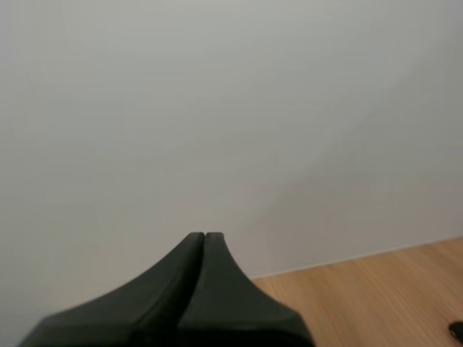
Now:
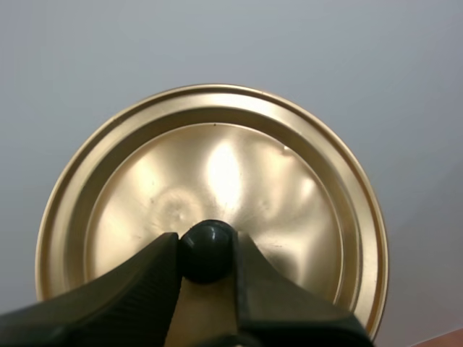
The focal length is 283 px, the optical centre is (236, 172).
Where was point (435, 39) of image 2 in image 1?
out of view
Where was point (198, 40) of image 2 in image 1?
out of view
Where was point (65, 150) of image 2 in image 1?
out of view
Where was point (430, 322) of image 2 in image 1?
[381, 234]
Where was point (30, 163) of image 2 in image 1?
out of view
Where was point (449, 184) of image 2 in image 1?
[419, 74]
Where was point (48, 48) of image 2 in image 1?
out of view
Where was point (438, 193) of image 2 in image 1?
[406, 81]
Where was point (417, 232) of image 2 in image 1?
[380, 123]
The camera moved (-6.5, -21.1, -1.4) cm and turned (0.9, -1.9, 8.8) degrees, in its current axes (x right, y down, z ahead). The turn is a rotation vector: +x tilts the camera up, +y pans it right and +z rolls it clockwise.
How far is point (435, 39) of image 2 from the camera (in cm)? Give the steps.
Match in image 1: out of view, so can't triangulate
Depth: about 36.6 cm
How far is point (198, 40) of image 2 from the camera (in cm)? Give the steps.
Match in image 1: out of view, so can't triangulate
Depth: about 33.9 cm
